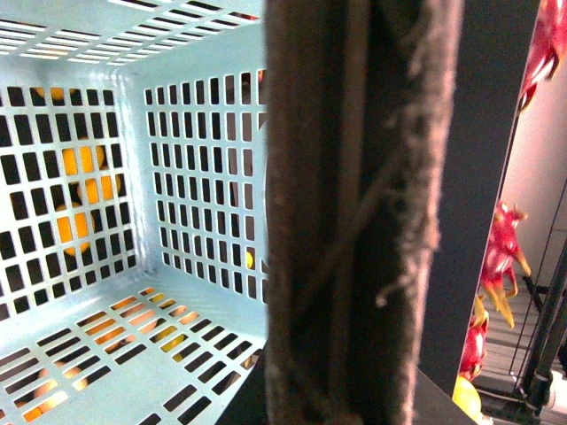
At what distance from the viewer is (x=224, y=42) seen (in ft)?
0.785

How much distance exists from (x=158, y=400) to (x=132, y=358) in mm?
48

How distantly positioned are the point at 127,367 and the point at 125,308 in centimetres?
7.0

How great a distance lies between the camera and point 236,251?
0.312 metres

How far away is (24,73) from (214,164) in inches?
5.73

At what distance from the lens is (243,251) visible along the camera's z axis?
30.3cm

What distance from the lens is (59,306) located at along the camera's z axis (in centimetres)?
30.0

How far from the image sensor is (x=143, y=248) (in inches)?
14.03

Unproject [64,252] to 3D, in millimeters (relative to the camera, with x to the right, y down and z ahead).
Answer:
(-184, 30, 295)

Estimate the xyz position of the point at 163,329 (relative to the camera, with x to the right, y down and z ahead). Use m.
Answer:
(-0.101, 0.095, 0.298)

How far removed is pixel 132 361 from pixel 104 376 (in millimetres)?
20

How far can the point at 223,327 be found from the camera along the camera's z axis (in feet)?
0.992

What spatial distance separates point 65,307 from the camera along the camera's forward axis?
0.304 m

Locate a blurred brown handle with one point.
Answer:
(353, 212)

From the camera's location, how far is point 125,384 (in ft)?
0.810
